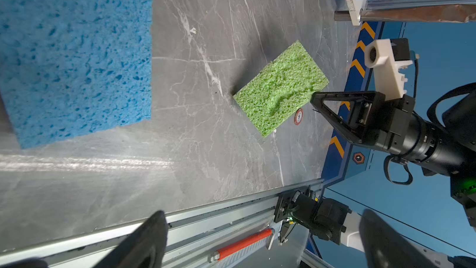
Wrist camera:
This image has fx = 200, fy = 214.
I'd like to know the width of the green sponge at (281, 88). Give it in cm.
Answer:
7cm
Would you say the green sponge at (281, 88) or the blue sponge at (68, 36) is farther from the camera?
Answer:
the green sponge
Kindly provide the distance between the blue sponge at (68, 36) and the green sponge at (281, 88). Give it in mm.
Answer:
211mm
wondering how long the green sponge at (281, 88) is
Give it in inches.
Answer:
5in
